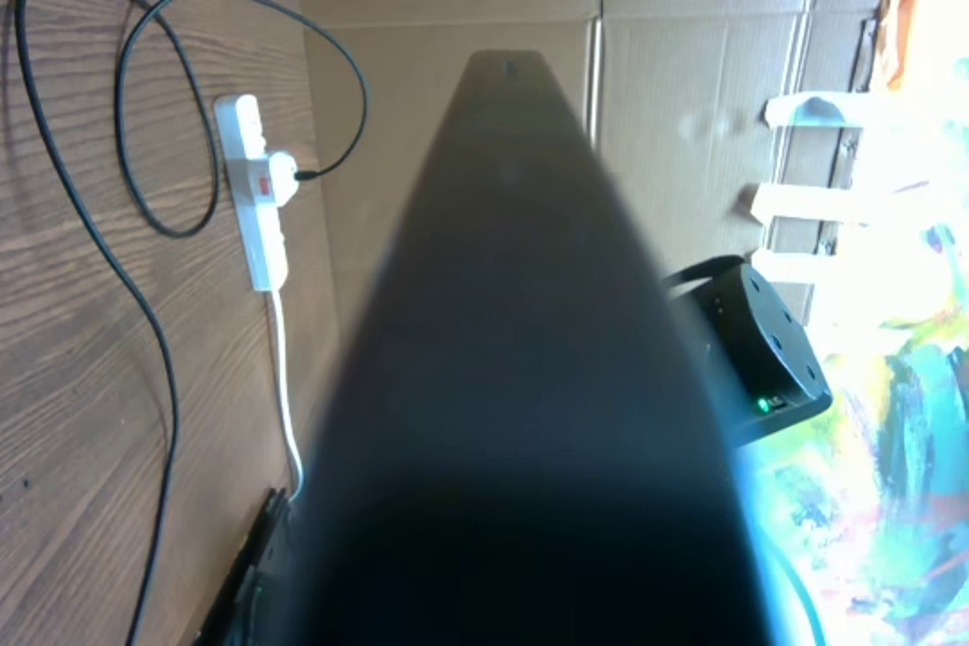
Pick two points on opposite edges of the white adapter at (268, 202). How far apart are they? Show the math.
Real span ≈ 19.9 cm
Opposite edges: (245, 96), (285, 276)
Apparent span = √((285 - 245)² + (276 - 96)²) = 184 px
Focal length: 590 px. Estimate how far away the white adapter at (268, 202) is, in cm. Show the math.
Depth = focal length × real span / apparent span = 590 × 19.9 / 184 = 63.8 cm
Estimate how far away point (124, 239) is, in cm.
41.6
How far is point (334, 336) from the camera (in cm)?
100.5
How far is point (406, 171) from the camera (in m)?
0.96
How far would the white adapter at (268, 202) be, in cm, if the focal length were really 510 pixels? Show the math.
Depth = focal length × real span / apparent span = 510 × 19.9 / 184 = 55.2 cm
